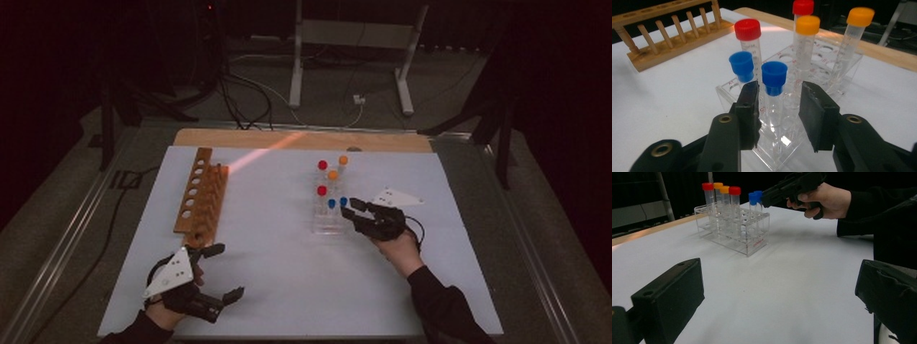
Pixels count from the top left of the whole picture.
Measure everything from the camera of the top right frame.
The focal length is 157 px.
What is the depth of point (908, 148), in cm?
17.0
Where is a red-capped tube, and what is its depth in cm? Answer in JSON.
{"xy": [749, 30], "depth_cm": 12.0}
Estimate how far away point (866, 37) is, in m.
1.573
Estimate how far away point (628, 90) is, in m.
0.267
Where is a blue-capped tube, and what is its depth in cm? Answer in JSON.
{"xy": [774, 81], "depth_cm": 8.2}
